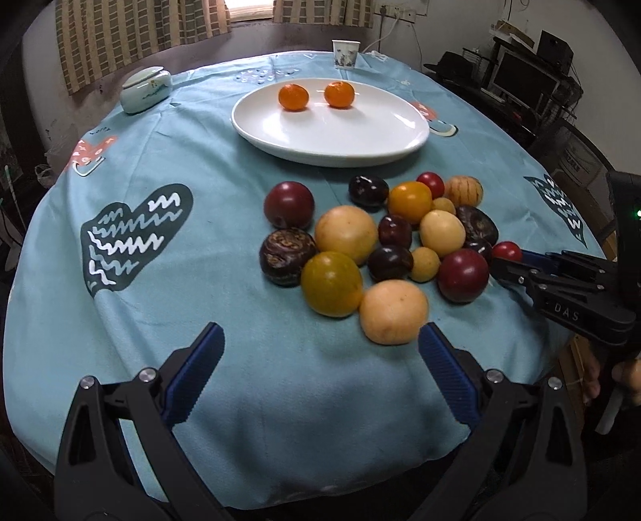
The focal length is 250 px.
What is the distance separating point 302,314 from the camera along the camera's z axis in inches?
6.18

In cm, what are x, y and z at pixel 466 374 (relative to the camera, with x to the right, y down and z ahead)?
(5.1, 4.2, 6.8)

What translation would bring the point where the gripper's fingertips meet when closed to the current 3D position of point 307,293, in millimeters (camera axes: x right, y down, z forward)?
(-7, -12, 12)

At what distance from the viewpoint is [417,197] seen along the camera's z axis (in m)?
0.189

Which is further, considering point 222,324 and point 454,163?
point 454,163

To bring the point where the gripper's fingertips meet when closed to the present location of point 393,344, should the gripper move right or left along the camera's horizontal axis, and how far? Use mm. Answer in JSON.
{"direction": "right", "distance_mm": 46}

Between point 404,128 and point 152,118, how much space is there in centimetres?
44.7

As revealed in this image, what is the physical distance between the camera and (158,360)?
0.418ft

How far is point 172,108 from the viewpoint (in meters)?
0.355

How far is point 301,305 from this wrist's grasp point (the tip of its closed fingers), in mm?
32

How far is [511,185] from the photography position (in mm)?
258

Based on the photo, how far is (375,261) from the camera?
15.8 centimetres

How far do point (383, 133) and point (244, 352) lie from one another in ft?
0.973

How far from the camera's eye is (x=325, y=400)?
123 mm

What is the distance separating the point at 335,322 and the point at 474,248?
12.5cm

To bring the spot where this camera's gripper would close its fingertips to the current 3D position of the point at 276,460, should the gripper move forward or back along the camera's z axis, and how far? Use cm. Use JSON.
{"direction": "back", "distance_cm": 3.4}

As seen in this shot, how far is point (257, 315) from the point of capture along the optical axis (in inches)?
6.11

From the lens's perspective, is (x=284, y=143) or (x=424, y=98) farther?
(x=424, y=98)

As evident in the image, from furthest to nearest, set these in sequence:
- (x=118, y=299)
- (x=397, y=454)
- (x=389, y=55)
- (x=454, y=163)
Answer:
(x=389, y=55) > (x=454, y=163) > (x=118, y=299) > (x=397, y=454)

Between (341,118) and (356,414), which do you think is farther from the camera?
(341,118)

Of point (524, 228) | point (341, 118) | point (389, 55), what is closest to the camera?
point (524, 228)

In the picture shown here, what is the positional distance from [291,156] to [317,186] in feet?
0.127

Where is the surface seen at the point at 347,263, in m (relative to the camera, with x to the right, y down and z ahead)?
(0.016, 0.005, 0.142)

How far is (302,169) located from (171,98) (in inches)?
17.18

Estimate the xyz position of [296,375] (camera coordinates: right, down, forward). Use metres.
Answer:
(-0.014, 0.072, 0.133)

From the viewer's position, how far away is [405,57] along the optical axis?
0.997 m

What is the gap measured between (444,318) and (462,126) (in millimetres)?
366
